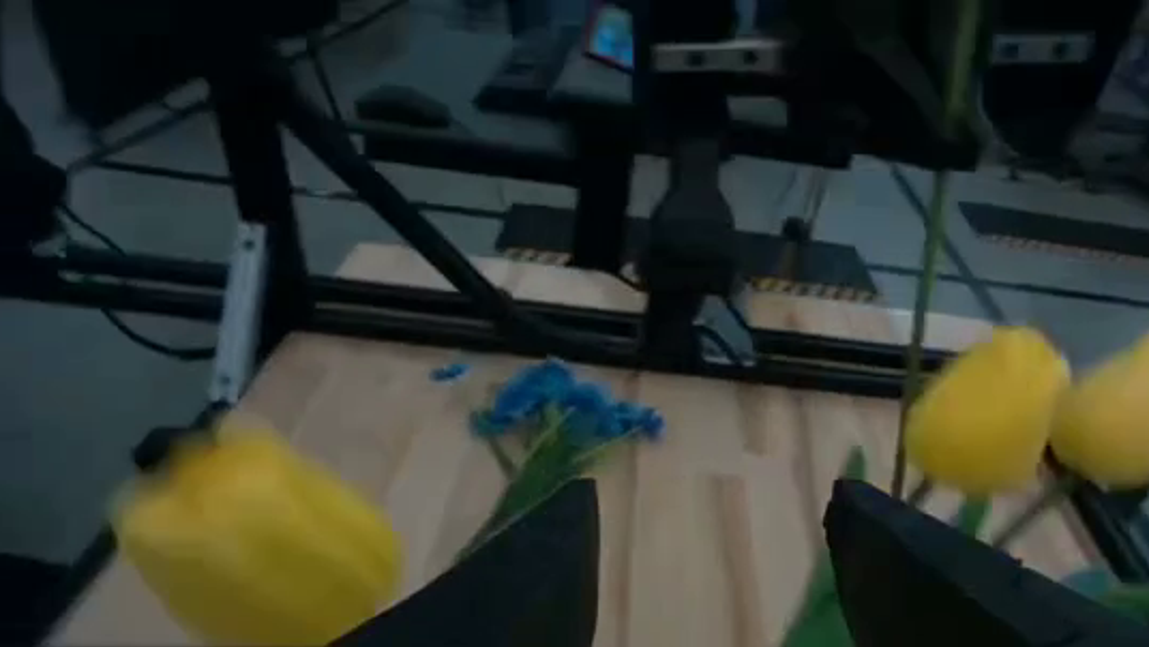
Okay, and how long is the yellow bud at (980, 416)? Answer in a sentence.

At its longest, the yellow bud at (980, 416) measures roughly 4.3 cm.

